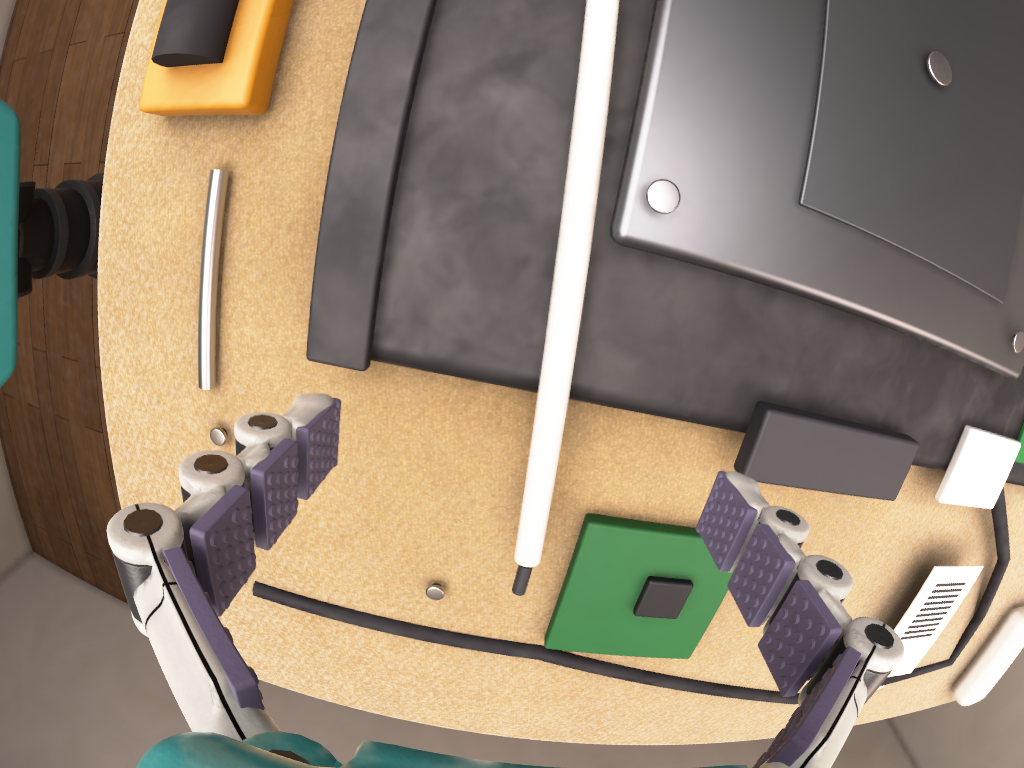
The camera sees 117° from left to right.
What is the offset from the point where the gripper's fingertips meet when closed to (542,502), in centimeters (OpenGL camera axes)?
(1.4, -4.7, -15.4)

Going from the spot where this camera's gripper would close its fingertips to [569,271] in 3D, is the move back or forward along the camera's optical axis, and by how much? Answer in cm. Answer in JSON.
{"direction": "forward", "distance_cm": 11.0}

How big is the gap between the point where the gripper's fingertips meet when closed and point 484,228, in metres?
0.17

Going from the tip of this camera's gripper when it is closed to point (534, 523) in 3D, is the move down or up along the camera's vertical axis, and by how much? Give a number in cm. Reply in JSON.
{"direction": "down", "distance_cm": 6.2}

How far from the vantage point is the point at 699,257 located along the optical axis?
250 mm

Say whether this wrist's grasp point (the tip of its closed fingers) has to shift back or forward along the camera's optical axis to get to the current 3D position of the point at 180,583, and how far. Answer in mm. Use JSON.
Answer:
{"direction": "back", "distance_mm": 86}

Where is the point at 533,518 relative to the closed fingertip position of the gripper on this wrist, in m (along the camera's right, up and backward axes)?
(0.008, -0.058, -0.158)

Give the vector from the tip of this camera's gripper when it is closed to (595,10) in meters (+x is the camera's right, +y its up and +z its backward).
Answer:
(0.039, 0.224, -0.065)

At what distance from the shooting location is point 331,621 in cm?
41.0

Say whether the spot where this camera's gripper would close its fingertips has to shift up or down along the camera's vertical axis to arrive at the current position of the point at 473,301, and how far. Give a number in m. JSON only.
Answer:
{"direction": "up", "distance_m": 0.073}

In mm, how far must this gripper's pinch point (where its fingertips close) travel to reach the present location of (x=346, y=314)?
174

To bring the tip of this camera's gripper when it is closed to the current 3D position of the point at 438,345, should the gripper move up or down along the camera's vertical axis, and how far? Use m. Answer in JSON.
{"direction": "up", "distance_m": 0.048}

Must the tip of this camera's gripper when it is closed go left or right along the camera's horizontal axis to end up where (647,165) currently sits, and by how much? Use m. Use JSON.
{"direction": "right", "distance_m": 0.065}

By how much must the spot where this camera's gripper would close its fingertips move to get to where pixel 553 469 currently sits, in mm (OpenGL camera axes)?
(20, -26, -149)

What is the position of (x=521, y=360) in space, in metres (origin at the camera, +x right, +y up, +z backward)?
(0.006, 0.014, -0.292)

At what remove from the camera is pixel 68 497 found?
4.276 feet

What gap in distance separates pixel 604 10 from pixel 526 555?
0.33 m

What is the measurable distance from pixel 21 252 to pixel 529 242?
23.81 inches

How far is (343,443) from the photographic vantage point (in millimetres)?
350

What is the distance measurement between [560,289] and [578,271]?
0.045 ft
